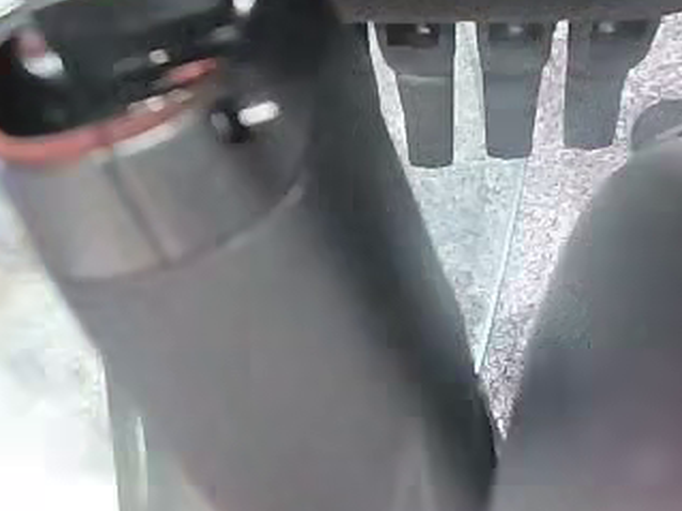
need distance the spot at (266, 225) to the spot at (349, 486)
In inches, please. Close to 1.7 in.
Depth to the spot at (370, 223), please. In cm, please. The camera is 7.1 cm from the spot at (370, 223).
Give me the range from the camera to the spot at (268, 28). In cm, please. I'd estimate 5.9 cm.
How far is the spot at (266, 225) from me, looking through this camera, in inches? Roughly 2.5 in.
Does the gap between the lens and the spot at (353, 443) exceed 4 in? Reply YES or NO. NO
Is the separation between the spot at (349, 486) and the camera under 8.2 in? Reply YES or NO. YES
